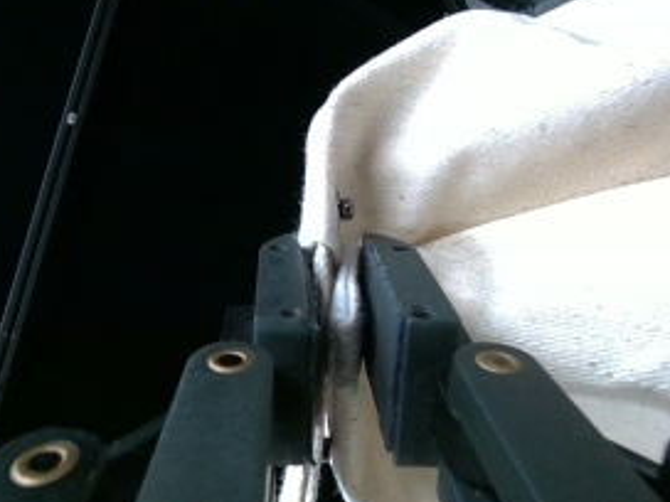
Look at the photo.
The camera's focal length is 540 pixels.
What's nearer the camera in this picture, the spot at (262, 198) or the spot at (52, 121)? spot at (52, 121)
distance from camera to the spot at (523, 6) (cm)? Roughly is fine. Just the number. 151
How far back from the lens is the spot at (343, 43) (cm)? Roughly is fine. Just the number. 139
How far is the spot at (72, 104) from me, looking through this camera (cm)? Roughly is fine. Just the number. 100
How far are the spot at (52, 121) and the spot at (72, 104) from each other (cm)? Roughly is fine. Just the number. 5
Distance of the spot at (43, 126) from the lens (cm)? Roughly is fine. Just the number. 98
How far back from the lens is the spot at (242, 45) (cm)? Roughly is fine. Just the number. 123
